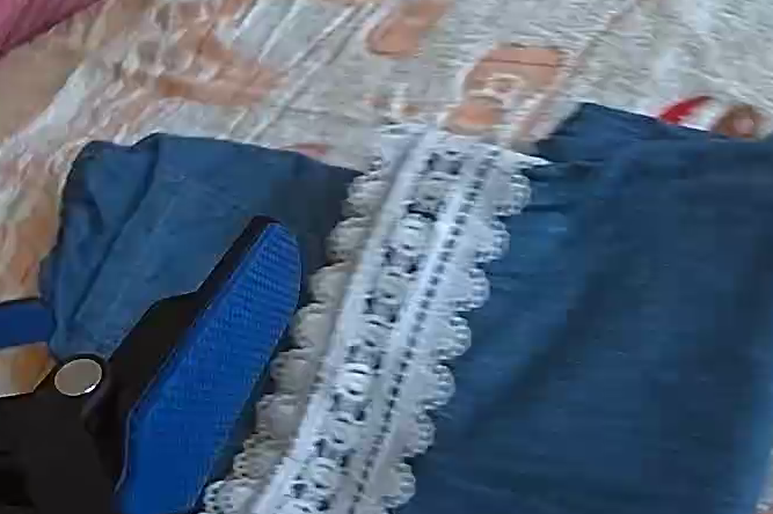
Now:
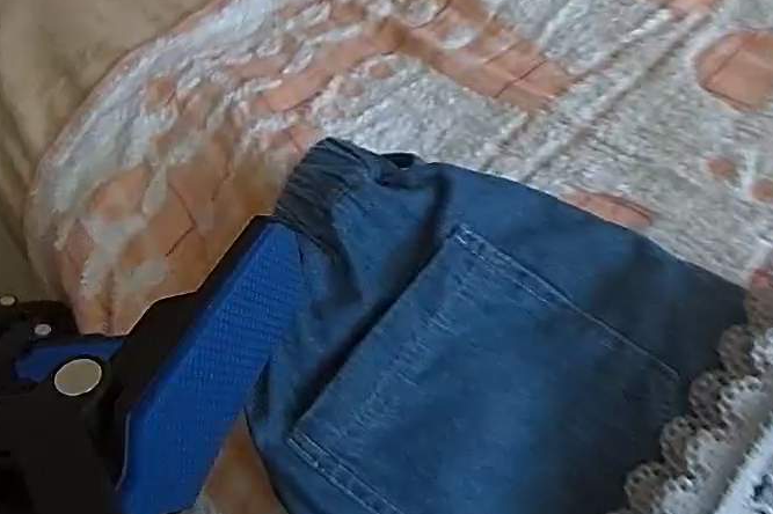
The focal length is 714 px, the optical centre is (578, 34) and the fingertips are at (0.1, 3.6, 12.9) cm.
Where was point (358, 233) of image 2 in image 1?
[103, 188]
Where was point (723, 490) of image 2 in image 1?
[339, 306]
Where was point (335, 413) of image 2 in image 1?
[94, 315]
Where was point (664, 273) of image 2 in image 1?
[314, 174]
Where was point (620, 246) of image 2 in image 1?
[285, 163]
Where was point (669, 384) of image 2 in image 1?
[319, 250]
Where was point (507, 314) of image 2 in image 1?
[205, 223]
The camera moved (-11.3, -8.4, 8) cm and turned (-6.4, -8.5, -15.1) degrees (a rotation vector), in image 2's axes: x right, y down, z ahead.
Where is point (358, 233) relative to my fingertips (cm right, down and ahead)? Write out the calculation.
In image 1: (103, 188)
Lens distortion: large, but it mostly cancels out here
With the camera's turn undone = (103, 188) rotated by (6.4, 8.5, 15.1) degrees = (234, -6)
Disparity in y = -6 - 233 = -239 px
Pixels from centre = -6 - 34 = -40 px
Depth = (focal length · move down - pixels from centre · move ahead) / disparity = (714 · (-8.4) - (-40) · 8) / (-239) = (-5997.6 - (-320)) / (-239) = -5677.6 / (-239) = 23.8 cm
Right of the camera ≈ -7.8 cm
Down from the camera ≈ 7.1 cm
Offset = (right, down, depth) - fingertips = (-7.8, 7.1, 23.8) - (0.1, 3.6, 12.9) = (-7.9, 3.5, 10.9) cm
Between the fingers? no
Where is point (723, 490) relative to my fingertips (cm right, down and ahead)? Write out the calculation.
In image 1: (339, 306)
Lens distortion: too large to triangulate
Depth by eye ≈ 17.7 cm
Right of the camera ≈ 4.3 cm
Down from the camera ≈ 13.5 cm
Offset = (right, down, depth) - fingertips = (4.3, 13.5, 17.7) - (0.1, 3.6, 12.9) = (4.2, 9.9, 4.8) cm
Between the fingers? no
